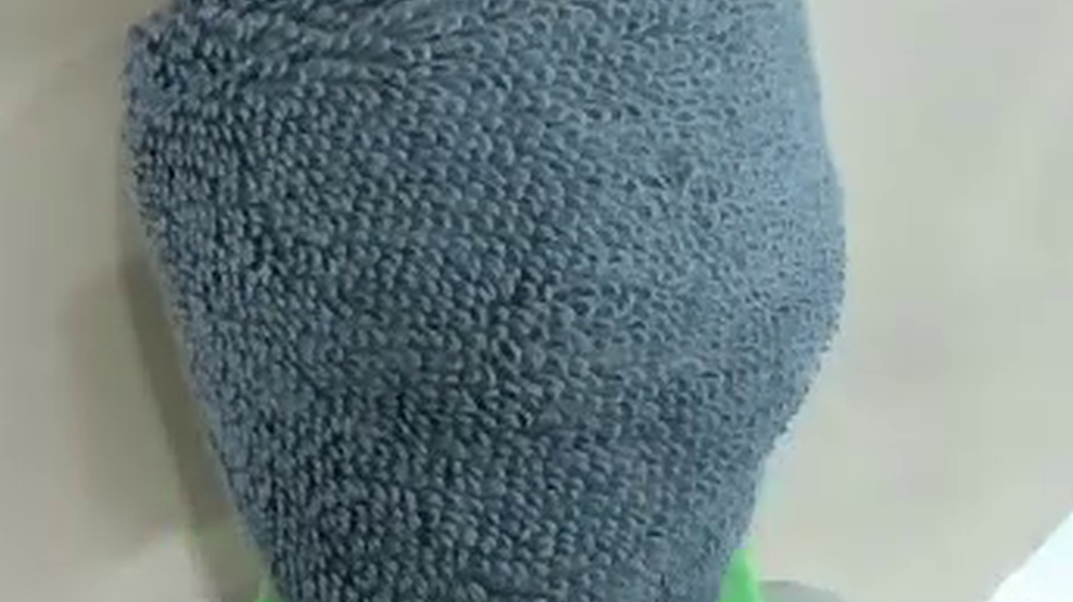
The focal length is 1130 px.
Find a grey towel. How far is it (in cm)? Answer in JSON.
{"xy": [478, 160], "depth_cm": 10.8}
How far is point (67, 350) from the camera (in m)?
0.140
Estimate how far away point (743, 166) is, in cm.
11.8
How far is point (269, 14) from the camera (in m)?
0.115
